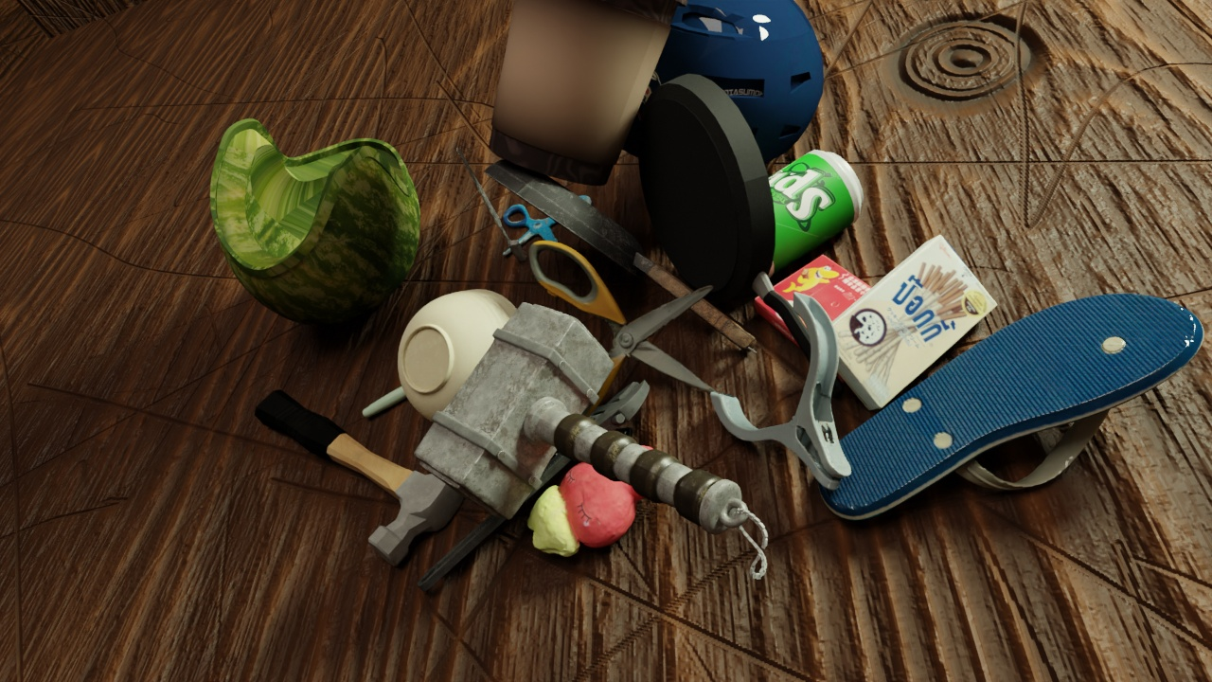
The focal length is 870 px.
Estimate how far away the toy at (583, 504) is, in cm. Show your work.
Endpoints: (589, 464), (543, 552)
True size ≈ 8.6 cm
Size in pixels = √((589 - 543)² + (552 - 464)²) = 99 px
Depth = focal length · true size / size in pixels = 870 · 8.6 / 99 = 75.6 cm
